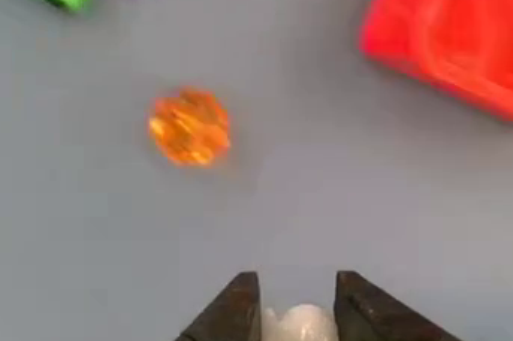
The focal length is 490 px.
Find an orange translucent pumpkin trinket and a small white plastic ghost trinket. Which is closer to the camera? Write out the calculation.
Orange translucent pumpkin trinket: at (189, 117), depth ≈ 14.4 cm
Small white plastic ghost trinket: at (299, 337), depth ≈ 9.6 cm
Comparison: 9.6 < 14.4
Answer: small white plastic ghost trinket
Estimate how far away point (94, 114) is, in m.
0.147
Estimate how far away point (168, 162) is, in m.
0.155
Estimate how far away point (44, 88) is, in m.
0.142
